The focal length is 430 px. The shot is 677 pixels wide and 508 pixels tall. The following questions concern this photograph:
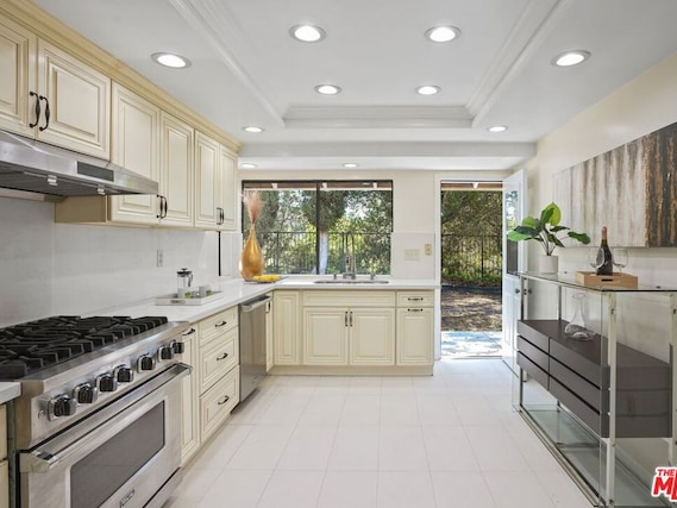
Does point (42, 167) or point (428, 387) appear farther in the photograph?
point (428, 387)

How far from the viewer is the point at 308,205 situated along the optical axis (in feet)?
16.6

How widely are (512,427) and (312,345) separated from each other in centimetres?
189

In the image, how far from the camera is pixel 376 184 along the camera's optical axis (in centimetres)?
502

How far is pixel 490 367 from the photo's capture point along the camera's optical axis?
4.56m

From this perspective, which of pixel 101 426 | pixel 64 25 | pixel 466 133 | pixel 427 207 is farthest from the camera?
pixel 427 207

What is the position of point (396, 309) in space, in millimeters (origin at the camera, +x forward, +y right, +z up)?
(4159, 556, -534)

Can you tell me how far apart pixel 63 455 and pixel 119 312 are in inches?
50.0

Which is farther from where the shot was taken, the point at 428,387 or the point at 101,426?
the point at 428,387

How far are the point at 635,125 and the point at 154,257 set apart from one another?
10.3ft

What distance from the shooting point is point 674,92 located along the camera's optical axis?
7.22 feet

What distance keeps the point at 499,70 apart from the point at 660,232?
4.15 feet

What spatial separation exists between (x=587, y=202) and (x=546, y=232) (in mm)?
342

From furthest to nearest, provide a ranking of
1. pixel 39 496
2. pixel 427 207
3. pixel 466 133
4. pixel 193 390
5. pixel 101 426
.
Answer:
pixel 427 207 > pixel 466 133 > pixel 193 390 > pixel 101 426 > pixel 39 496

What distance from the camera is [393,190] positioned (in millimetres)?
4930

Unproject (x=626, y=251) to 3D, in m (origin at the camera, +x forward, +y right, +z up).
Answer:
(2.58, 1.68, 0.01)

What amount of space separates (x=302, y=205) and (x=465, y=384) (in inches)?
102

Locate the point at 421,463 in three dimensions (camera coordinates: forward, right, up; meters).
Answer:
(2.51, 0.48, -1.21)

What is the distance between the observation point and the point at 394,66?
2.65 metres

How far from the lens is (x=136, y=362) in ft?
5.73

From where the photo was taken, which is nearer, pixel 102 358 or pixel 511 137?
pixel 102 358

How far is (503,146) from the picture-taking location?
410 centimetres

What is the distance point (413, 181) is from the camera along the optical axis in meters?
4.92
